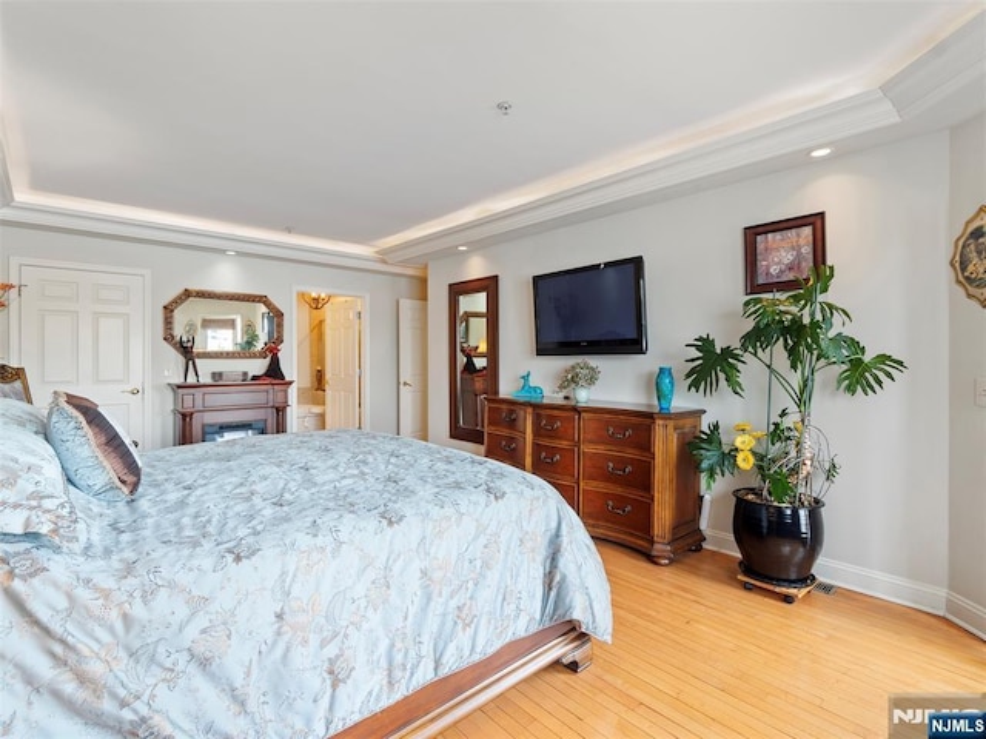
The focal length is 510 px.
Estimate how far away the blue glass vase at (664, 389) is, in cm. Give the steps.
Edge pixels: (664, 365), (664, 413)
True size: about 31.0 cm
Size in the image = 413 - 365 = 48 px
Depth = focal length * true size / size in the image = 510 * 31.0 / 48 = 329.4 cm
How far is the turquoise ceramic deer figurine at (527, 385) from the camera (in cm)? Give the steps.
Edge pixels: (513, 393), (543, 393)
True size: about 26.0 cm
Size in the image = 543 - 513 = 30 px
Depth = focal length * true size / size in the image = 510 * 26.0 / 30 = 442.0 cm
